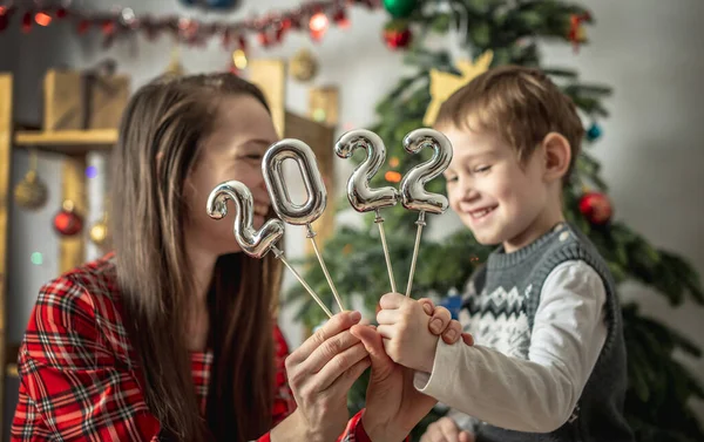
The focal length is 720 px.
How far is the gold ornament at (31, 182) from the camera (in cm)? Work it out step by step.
Opposite edges: (37, 151), (15, 203)
True span ~ 19.3 cm
Span in the image = sqrt((37 - 15)**2 + (203 - 151)**2) = 56 px
Distance from the camera = focal length * true span / span in the image = 720 * 19.3 / 56 = 248.1 cm
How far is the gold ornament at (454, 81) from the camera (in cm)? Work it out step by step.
Opposite edges: (493, 51), (422, 122)
True span ~ 20.5 cm
Span in the image = sqrt((493 - 422)**2 + (122 - 51)**2) = 100 px
Distance from the camera = focal length * true span / span in the image = 720 * 20.5 / 100 = 147.6 cm
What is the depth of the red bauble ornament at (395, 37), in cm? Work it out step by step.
Opposite edges: (382, 35), (412, 35)
True span ~ 8.2 cm
Span in the image = 412 - 382 = 30 px
Distance from the camera = focal length * true span / span in the image = 720 * 8.2 / 30 = 196.8 cm
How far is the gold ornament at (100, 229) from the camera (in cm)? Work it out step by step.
Opposite edges: (104, 213), (100, 246)
True span ~ 11.3 cm
Span in the image = sqrt((104 - 100)**2 + (246 - 213)**2) = 33 px
Distance from the camera = focal length * true span / span in the image = 720 * 11.3 / 33 = 246.5 cm
